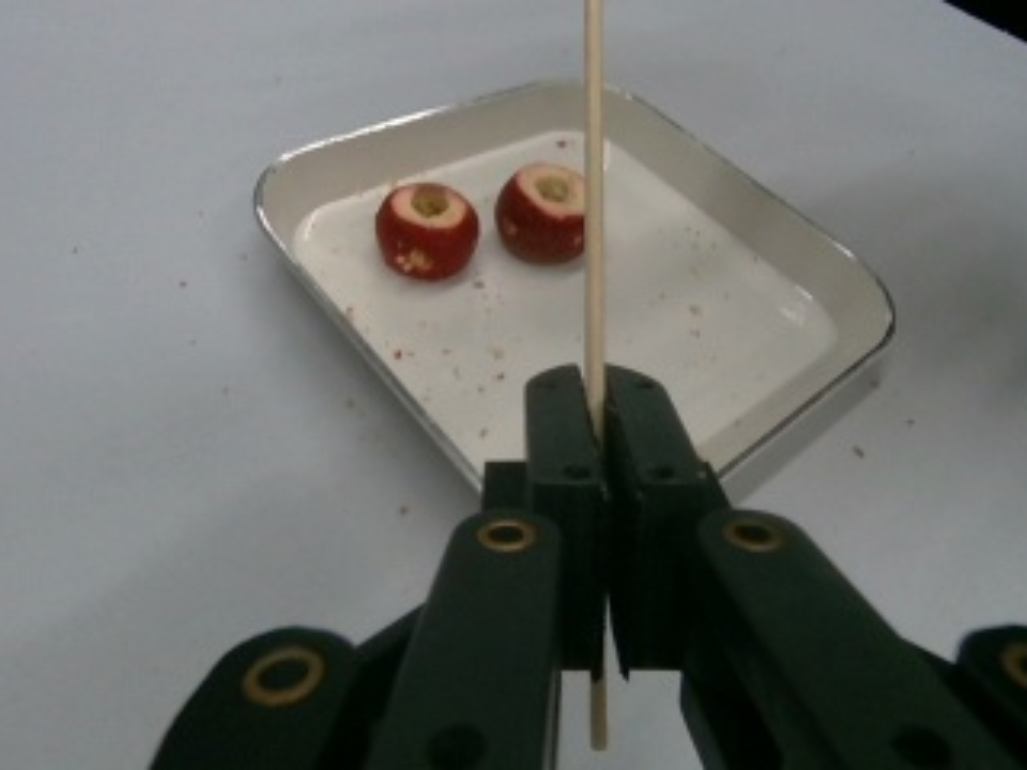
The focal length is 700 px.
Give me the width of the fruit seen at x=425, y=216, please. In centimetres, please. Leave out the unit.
2.8
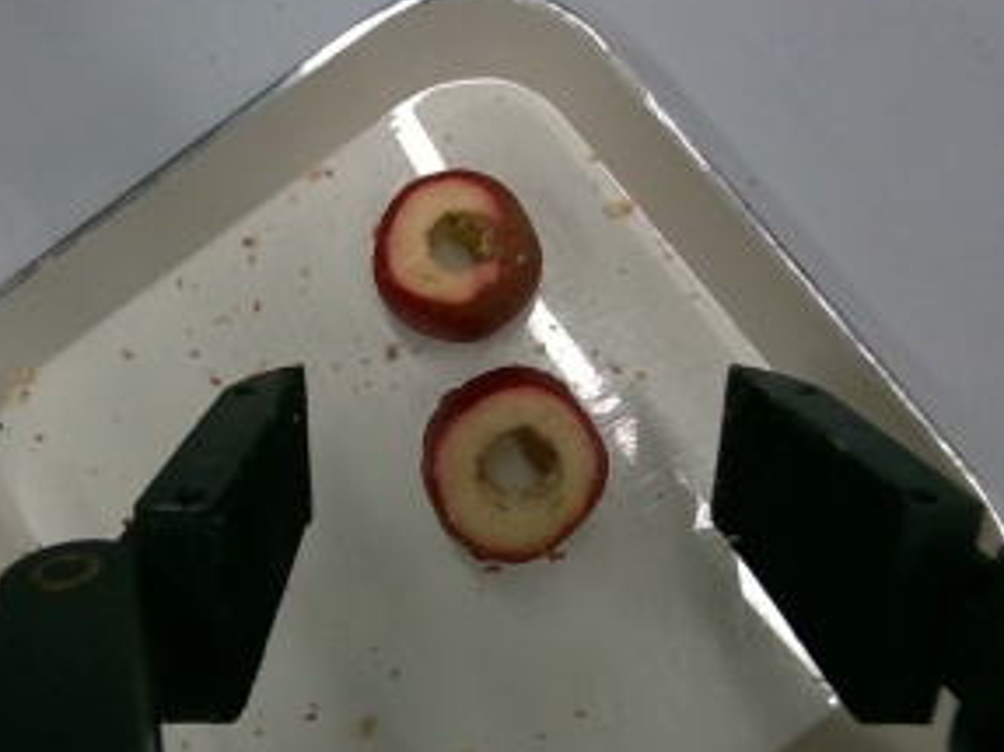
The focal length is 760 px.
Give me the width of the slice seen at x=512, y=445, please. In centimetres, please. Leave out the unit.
2.7
